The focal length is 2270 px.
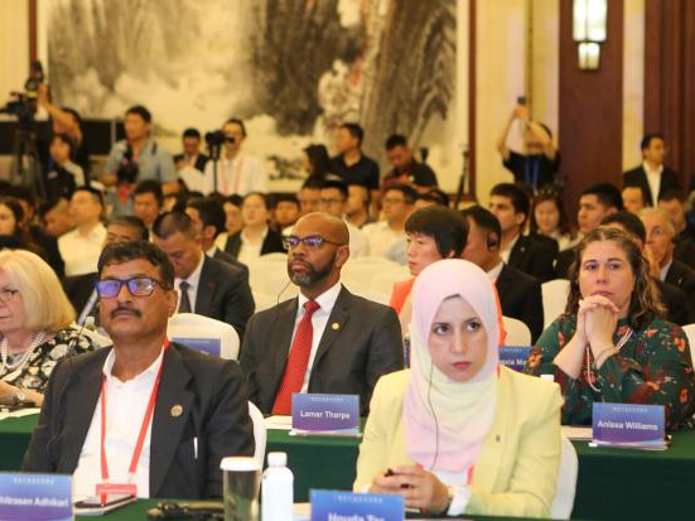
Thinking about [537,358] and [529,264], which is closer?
[537,358]

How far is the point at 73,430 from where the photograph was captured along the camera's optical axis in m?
5.91

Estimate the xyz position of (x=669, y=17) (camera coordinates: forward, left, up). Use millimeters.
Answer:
(20911, -2959, 2240)

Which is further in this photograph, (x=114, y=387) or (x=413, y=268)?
(x=413, y=268)

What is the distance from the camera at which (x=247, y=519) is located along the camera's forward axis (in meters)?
4.65

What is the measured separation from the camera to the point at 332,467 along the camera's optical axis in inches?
269

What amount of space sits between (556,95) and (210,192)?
147 inches

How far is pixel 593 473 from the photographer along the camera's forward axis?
6551 millimetres

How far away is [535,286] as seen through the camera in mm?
10760

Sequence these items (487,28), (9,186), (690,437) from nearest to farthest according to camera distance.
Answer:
(690,437) < (9,186) < (487,28)

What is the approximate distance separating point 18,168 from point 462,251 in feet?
34.9

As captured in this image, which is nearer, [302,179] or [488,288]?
[488,288]

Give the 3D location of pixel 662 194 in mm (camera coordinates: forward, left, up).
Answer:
(16546, -2296, 478)

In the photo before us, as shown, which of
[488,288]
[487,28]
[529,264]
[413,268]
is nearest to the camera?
[488,288]

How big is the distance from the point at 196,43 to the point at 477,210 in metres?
12.6

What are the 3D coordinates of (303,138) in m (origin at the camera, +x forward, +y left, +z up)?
(22.79, 0.44, 1.23)

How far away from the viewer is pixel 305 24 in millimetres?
22759

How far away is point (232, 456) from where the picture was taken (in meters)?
5.81

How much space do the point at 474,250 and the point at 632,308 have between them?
3617 millimetres

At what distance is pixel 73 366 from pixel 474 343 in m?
1.27

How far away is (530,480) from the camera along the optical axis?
5.31 m

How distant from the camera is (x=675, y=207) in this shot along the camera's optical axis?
1554 centimetres

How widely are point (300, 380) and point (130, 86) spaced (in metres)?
15.1
